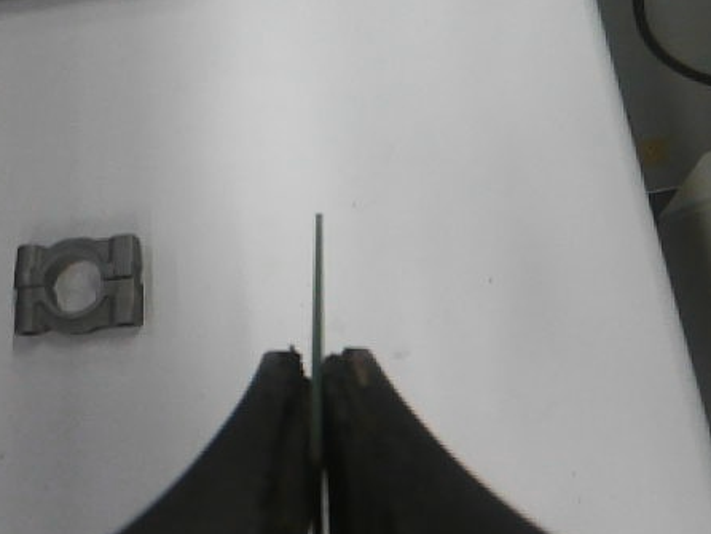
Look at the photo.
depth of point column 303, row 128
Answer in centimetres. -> 35.1
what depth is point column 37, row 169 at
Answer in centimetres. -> 35.2
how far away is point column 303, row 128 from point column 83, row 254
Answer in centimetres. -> 11.1
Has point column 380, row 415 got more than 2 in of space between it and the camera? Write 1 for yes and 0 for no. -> 1
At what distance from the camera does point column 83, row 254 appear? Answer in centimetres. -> 32.9
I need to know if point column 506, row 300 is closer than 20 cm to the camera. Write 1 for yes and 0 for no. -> 0
